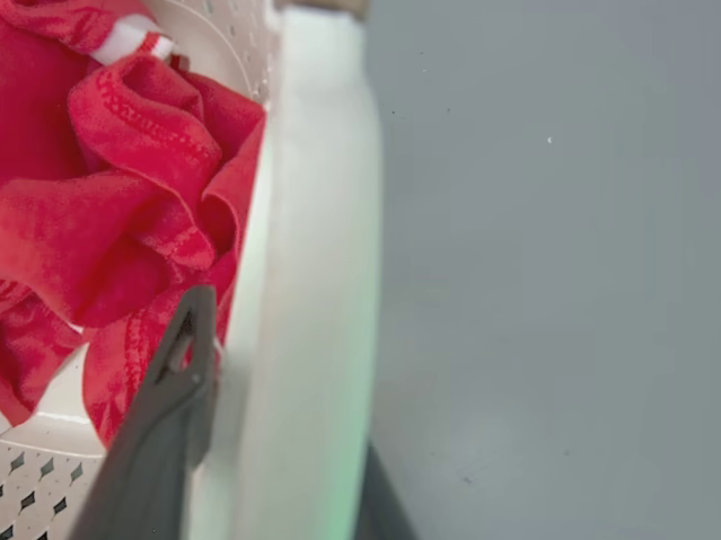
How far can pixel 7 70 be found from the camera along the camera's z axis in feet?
0.39

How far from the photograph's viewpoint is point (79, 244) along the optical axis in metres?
0.12

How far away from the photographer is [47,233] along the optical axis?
0.12m

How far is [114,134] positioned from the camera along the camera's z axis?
0.13m

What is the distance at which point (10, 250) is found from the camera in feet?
0.39

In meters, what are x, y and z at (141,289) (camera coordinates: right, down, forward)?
(-0.059, 0.005, 0.143)

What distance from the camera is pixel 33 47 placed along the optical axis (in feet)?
0.41

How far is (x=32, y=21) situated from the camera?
0.12 meters

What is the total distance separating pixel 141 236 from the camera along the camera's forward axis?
13.9 centimetres

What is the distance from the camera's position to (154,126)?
130 mm
